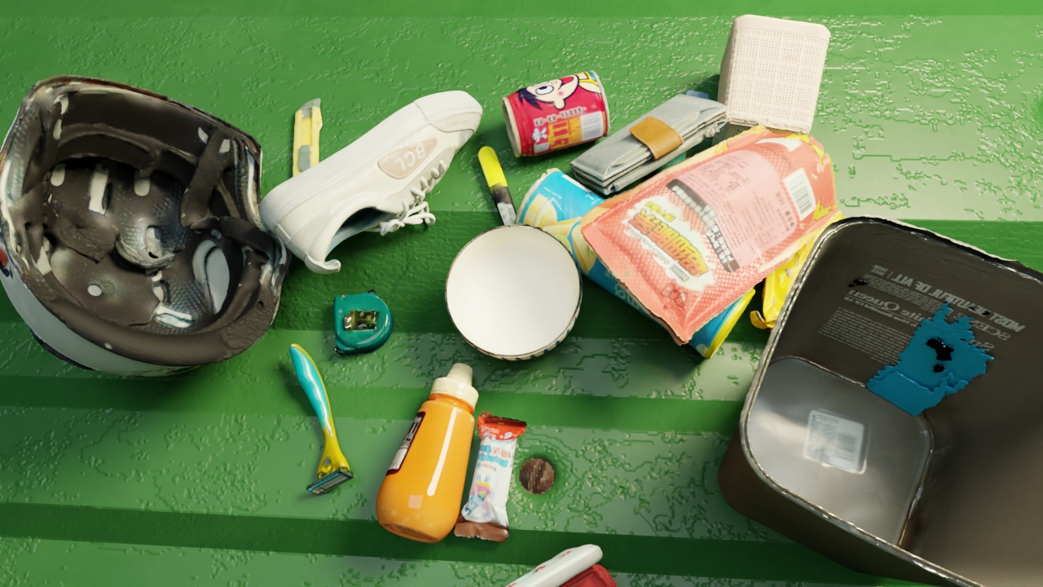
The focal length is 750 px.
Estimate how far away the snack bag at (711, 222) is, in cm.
61.3
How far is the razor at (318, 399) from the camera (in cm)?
65.0
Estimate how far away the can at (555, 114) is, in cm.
73.0
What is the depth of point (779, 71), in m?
0.667
